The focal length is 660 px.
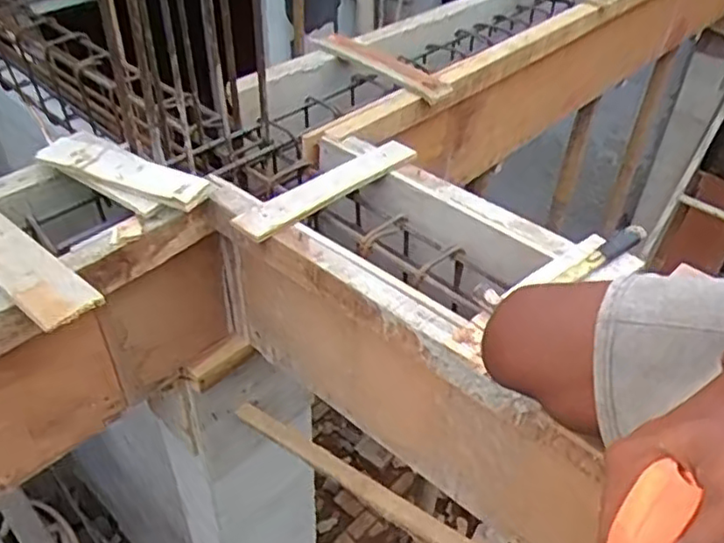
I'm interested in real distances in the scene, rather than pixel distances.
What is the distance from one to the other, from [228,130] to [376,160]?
0.291 meters

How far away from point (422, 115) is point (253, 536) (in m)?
1.137

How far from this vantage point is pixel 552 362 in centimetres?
59.3

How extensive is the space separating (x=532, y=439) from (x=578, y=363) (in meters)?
0.207

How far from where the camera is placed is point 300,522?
1.824 meters

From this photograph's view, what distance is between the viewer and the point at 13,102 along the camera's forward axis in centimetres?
158.7

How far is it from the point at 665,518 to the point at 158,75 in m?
1.079

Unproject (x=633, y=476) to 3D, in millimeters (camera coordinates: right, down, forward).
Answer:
(141, 106, 343)

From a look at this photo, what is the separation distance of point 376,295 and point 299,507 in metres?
1.143

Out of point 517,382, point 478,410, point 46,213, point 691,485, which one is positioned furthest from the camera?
point 46,213

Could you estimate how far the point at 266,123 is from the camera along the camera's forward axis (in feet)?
3.868

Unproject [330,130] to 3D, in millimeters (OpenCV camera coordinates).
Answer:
(-54, -243, 1136)

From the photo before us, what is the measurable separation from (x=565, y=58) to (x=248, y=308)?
3.525 ft

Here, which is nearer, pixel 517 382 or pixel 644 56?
pixel 517 382

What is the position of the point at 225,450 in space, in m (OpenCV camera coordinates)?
(-0.287, 0.376, 1.388)

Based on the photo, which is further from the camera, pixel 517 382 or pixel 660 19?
pixel 660 19

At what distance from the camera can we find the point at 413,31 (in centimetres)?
149.7

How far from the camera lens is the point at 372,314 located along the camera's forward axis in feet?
2.733

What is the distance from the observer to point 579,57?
173.0 centimetres

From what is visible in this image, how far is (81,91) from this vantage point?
132.7cm

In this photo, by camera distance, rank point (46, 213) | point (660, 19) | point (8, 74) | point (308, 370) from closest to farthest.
point (46, 213) < point (308, 370) < point (8, 74) < point (660, 19)

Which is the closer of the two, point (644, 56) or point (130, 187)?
point (130, 187)

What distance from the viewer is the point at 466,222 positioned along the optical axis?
97.1 cm
